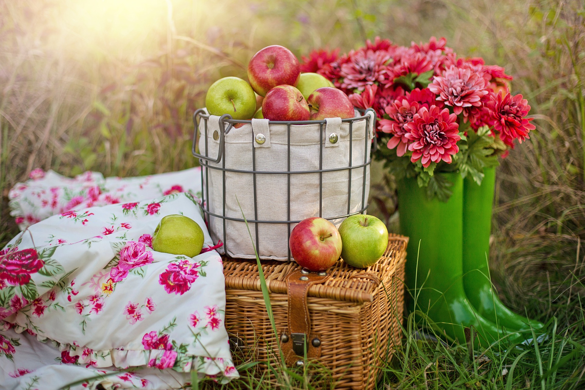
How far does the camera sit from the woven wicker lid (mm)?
742 mm
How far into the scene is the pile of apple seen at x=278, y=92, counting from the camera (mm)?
808 mm
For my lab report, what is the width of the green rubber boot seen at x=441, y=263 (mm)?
99 mm
